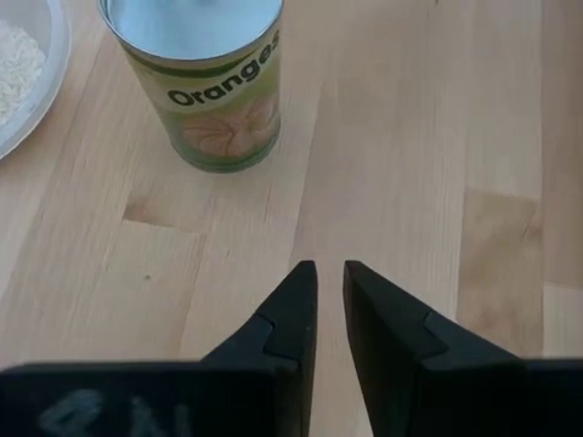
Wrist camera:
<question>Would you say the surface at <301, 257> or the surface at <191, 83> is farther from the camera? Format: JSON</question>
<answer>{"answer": "surface at <301, 257>"}</answer>
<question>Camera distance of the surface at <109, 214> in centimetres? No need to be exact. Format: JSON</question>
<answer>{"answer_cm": 22}</answer>
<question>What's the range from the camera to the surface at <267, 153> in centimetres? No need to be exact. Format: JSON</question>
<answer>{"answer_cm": 23}</answer>
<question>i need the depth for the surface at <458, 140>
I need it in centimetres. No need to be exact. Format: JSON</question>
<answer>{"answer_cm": 24}</answer>
